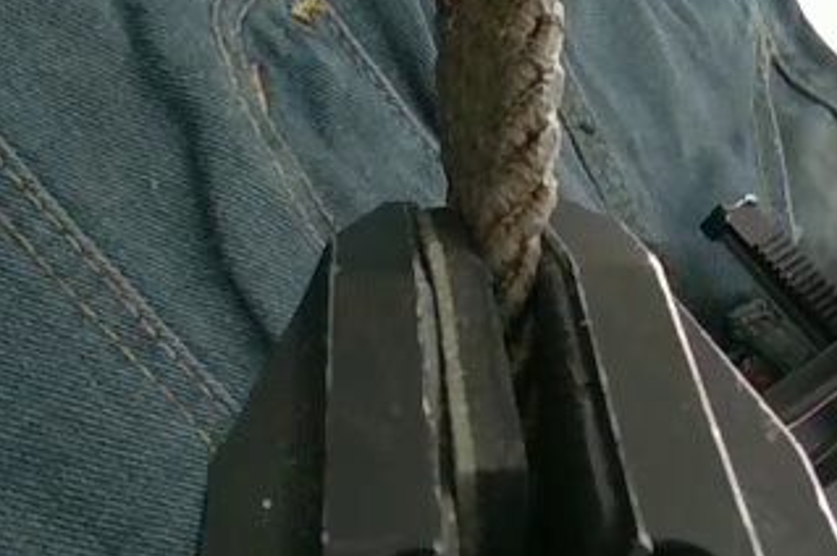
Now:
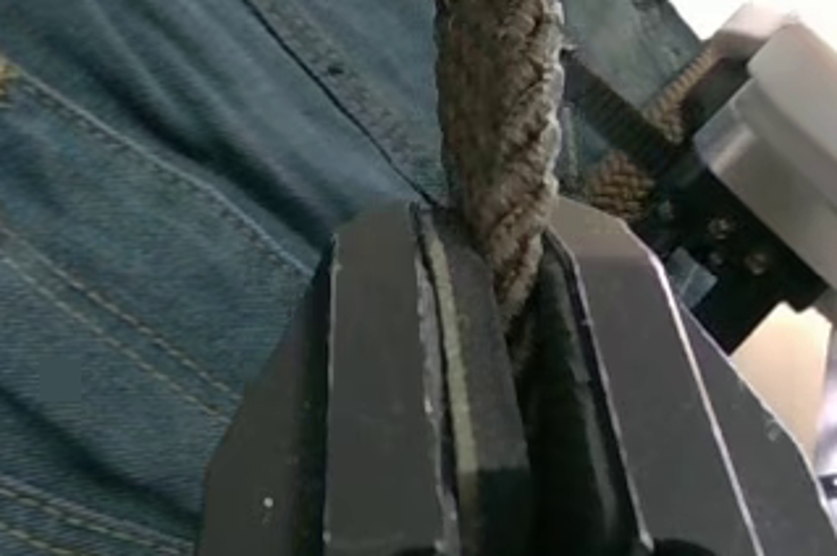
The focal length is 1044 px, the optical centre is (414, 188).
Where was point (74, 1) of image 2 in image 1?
out of view
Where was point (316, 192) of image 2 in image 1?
hidden
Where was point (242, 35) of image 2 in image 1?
hidden
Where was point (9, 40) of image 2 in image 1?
out of view
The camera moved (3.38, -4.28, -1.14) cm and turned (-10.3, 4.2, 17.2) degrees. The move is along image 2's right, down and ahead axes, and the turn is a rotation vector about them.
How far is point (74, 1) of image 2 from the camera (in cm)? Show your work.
Same point in image 1: out of view, so can't triangulate
Estimated depth ≈ 23.6 cm
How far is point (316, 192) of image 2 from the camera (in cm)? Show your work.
Same point in image 1: hidden, so can't triangulate
Estimated depth ≈ 25.5 cm
